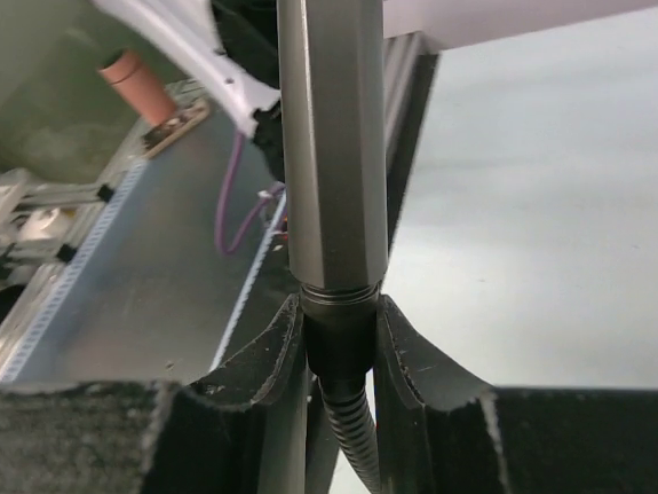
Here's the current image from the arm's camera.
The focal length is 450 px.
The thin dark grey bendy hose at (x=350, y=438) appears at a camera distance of 13.6 centimeters.
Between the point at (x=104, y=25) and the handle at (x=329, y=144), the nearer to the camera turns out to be the handle at (x=329, y=144).
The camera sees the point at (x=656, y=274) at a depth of 33.2 centimeters.
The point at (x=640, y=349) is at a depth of 31.0 centimeters.
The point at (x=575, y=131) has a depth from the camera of 43.9 centimeters.
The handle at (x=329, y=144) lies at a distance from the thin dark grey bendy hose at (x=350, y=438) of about 8.8 centimeters.
